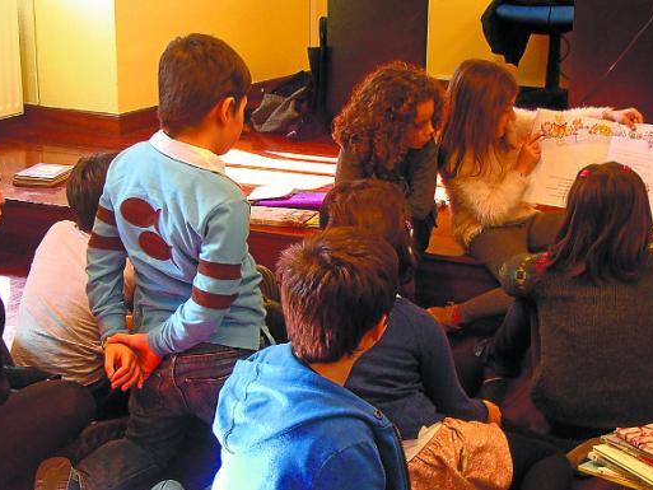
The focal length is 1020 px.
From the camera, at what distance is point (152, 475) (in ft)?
6.61

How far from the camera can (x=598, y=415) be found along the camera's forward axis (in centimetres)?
216

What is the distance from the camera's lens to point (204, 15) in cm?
524

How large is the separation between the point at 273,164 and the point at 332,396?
3.09 meters

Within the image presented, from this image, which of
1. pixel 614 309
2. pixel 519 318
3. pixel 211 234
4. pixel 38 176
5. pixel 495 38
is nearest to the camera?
pixel 211 234

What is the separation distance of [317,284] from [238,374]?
17 centimetres

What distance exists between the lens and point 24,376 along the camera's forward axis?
2.08 meters

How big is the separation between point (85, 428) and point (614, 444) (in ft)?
3.51

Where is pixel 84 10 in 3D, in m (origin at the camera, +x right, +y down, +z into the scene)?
(-1.08, -1.05, 4.55)

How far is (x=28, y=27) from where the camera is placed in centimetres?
463

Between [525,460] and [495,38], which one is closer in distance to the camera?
[525,460]

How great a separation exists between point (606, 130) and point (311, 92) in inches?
92.5

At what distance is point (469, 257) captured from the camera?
9.90ft

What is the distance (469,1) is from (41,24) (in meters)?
2.61

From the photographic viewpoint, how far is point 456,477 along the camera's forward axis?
1742 mm

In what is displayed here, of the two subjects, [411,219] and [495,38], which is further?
[495,38]

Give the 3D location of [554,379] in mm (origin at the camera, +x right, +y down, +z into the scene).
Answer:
(479, 284, 2161)

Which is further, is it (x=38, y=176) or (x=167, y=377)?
(x=38, y=176)

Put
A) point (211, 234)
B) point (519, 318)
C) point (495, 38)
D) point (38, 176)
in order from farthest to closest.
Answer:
point (495, 38), point (38, 176), point (519, 318), point (211, 234)

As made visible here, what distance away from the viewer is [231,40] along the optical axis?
5.54 meters

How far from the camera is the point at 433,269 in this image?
307cm

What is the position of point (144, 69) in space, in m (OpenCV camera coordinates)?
(-0.87, -0.84, 4.85)

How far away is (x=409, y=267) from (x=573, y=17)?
3.08 m
